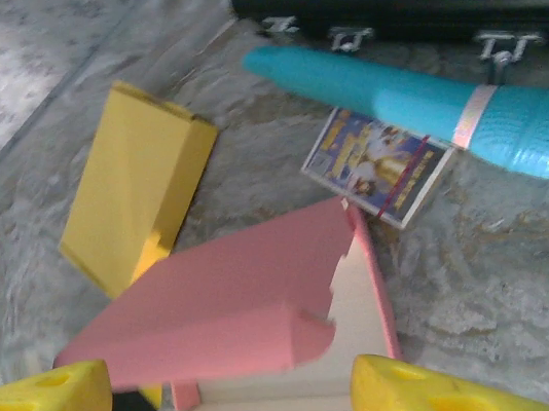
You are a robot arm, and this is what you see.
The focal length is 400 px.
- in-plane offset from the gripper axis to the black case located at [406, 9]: Right: 0.10 metres, then up: 0.09 metres.
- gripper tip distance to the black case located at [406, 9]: 0.23 metres.
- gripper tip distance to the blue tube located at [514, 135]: 0.20 metres.
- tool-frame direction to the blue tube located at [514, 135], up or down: Up.
